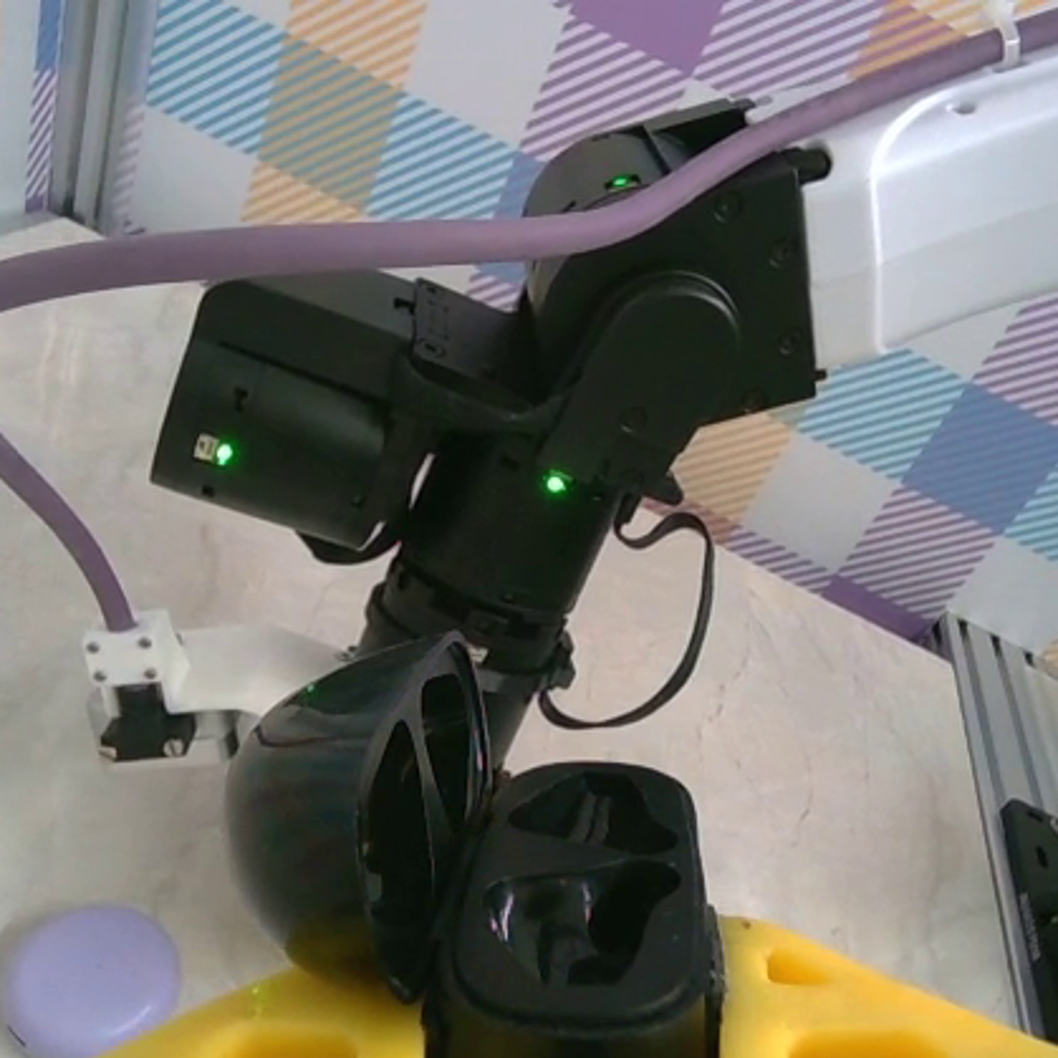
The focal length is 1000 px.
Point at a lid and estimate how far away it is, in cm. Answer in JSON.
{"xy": [357, 796], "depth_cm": 7.2}
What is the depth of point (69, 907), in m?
0.325
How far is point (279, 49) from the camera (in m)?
0.675
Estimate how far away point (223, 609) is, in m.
0.460
